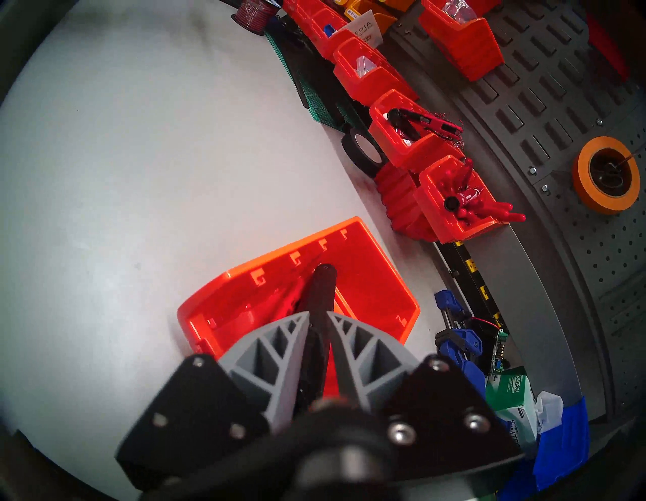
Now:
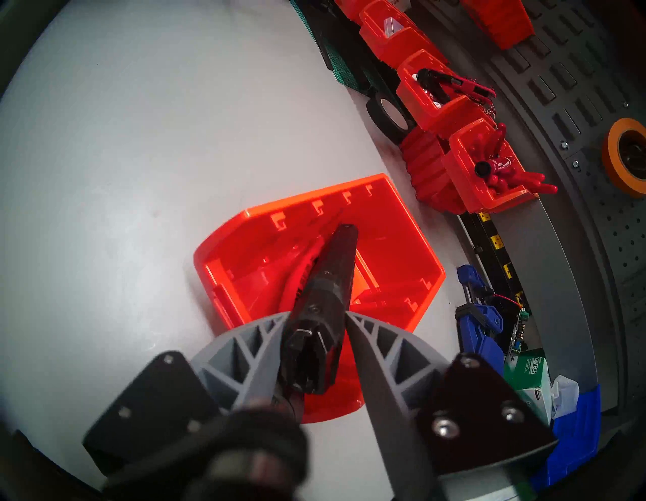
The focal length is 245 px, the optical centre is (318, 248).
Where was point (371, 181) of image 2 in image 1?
[346, 226]
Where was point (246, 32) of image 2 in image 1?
[224, 73]
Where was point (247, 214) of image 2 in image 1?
[228, 275]
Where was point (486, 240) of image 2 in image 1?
[462, 264]
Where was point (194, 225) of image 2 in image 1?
[176, 274]
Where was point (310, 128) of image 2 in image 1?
[288, 168]
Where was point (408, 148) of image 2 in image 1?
[383, 181]
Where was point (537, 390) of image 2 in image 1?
[521, 408]
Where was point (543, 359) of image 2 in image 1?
[525, 376]
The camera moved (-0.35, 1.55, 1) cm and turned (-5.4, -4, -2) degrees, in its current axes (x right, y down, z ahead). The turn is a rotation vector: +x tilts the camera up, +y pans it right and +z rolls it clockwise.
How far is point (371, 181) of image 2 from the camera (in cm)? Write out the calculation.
Match in image 1: (346, 226)
Lens distortion: small
Corrected for the turn = (346, 226) rotated by (5.4, 4, 2) degrees = (365, 203)
Disparity in y = 203 - 181 = 22 px
Pixels from centre = 203 - 248 = -45 px
Depth = (focal length * move down - pixels from centre * move ahead) / disparity = (245 * 1.55 - (-45) * 1) / 22 = (379.75 - (-45)) / 22 = 424.75 / 22 = 19.3 cm
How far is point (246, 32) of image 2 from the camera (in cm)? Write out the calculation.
Match in image 1: (224, 73)
Lens distortion: too large to triangulate
Depth ~ 32.0 cm
